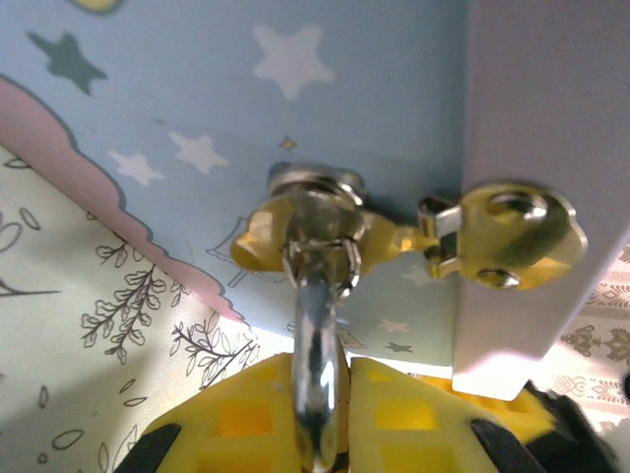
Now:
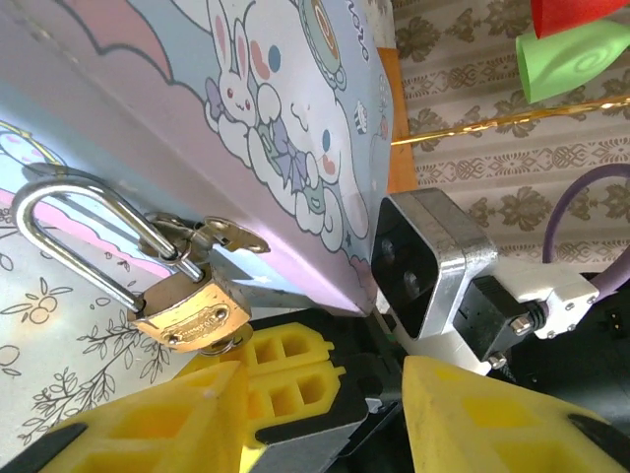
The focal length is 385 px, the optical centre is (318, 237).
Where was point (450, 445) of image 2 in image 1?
on the gripper
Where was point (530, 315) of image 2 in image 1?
moved
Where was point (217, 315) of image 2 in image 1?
moved
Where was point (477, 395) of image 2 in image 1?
on the gripper
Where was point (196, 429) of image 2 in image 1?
on the gripper
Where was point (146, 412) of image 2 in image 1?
on the gripper
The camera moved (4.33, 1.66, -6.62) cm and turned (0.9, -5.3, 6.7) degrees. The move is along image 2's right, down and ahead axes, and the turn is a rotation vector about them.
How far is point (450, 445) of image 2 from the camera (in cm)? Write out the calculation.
Match in image 1: it moves with the camera, so can't triangulate
Depth ≈ 6.2 cm
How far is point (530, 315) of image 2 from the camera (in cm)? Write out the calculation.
Match in image 1: it moved, so can't triangulate
Depth ≈ 11.7 cm
